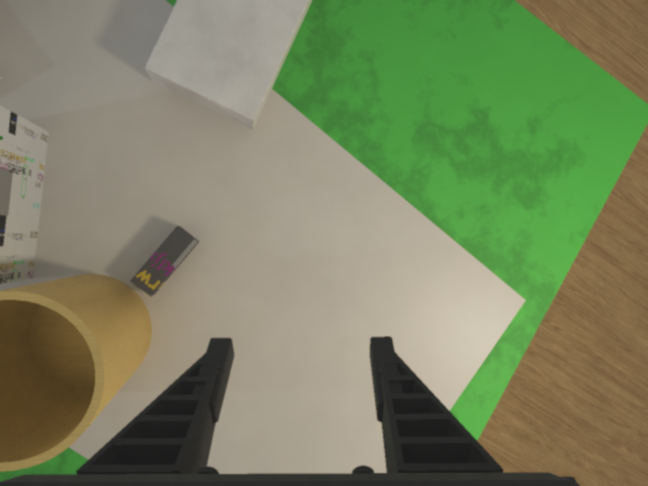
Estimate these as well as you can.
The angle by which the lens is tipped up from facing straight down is 10°.
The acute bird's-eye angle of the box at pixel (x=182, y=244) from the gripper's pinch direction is 50°.
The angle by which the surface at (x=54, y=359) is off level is 0°.
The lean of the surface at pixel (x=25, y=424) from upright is 0°.
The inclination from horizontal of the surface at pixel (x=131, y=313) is 90°.
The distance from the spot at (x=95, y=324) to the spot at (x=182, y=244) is 11 cm.
